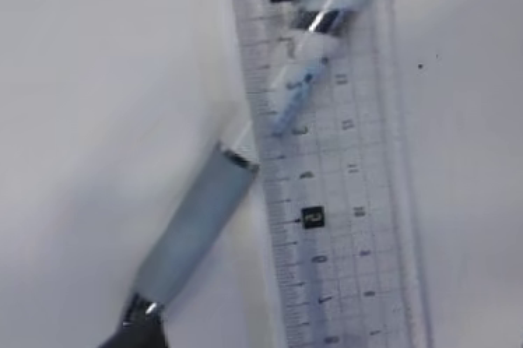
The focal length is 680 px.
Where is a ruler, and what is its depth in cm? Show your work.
Location: (336, 174)
Edges: (273, 261), (416, 244)
Size in pixels = √((416 - 273)² + (261 - 244)²) = 144 px
Physical size ≈ 3.6 cm
Depth = focal length · physical size / size in pixels = 680 · 3.6 / 144 = 17.0 cm
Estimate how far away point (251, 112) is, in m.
0.154
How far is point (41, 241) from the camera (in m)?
0.166
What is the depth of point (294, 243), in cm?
16.0
